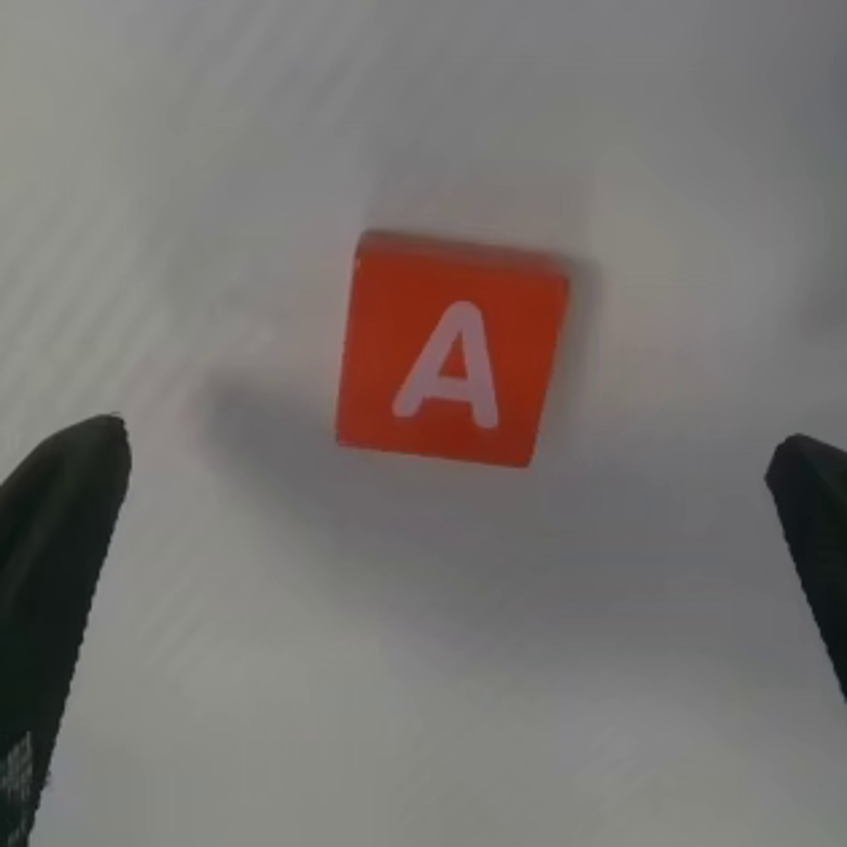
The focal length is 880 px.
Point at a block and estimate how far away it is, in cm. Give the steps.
Position in the image: (455, 318)
Opposite edges: (348, 337), (551, 363)
Span in pixels = √((551 - 348)² + (363 - 337)²) = 205 px
Actual span ≈ 2.9 cm
Depth = focal length × actual span / span in pixels = 880 × 2.9 / 205 = 12.4 cm
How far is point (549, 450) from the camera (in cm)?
14.8
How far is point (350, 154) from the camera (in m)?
0.128
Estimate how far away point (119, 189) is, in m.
0.131
